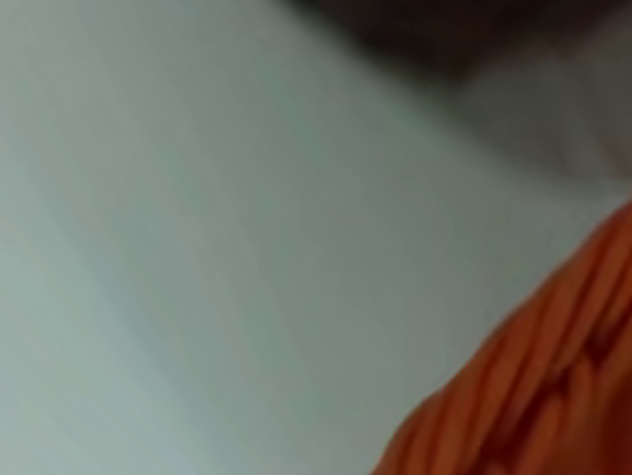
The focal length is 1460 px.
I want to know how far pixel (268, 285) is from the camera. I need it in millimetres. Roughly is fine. 281
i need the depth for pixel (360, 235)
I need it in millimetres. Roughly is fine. 284
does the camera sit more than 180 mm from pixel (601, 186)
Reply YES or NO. YES
